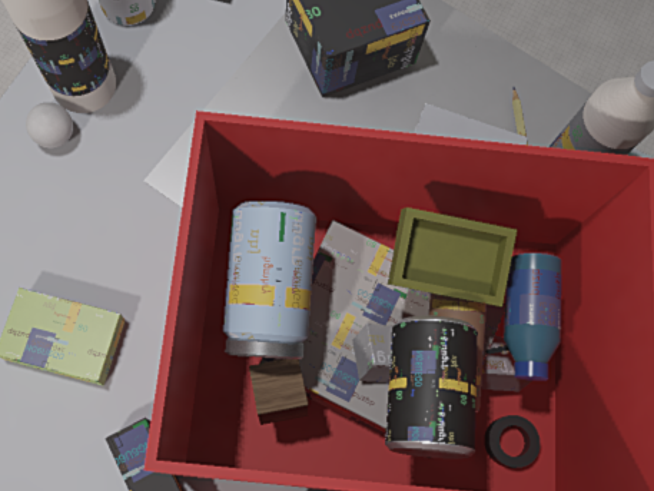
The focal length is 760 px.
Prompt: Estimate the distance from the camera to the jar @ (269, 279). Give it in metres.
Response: The camera is 0.648 m from the jar @ (269, 279).

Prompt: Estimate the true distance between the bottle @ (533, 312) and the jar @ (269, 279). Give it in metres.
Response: They're about 0.246 m apart.

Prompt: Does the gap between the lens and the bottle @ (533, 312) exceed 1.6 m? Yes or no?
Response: No.

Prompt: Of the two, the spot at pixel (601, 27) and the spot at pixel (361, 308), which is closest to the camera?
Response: The spot at pixel (361, 308), I think.

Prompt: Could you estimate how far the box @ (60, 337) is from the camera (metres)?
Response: 0.769 m.

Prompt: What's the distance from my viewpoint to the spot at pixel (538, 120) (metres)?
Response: Approximately 0.922 m.

